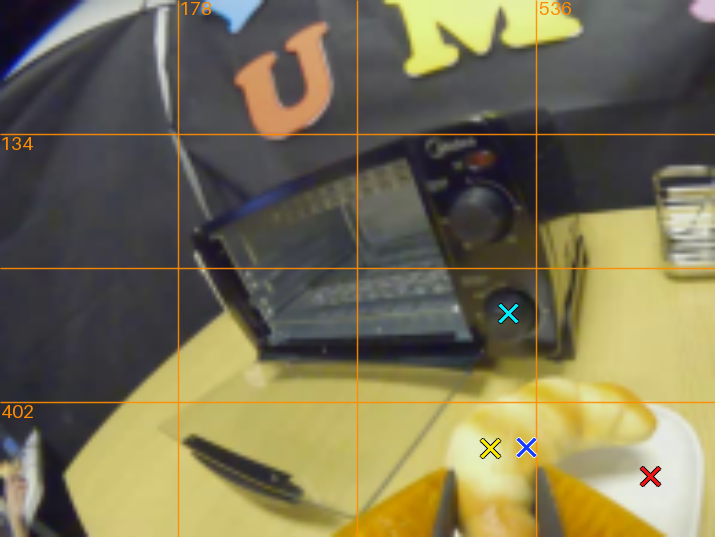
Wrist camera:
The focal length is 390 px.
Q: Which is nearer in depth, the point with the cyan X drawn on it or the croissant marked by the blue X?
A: the croissant marked by the blue X
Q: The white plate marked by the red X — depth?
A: 124 mm
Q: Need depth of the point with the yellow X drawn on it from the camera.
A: 122 mm
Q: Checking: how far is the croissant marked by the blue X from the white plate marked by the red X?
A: 90 mm
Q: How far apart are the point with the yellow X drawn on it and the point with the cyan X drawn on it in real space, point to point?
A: 119 mm
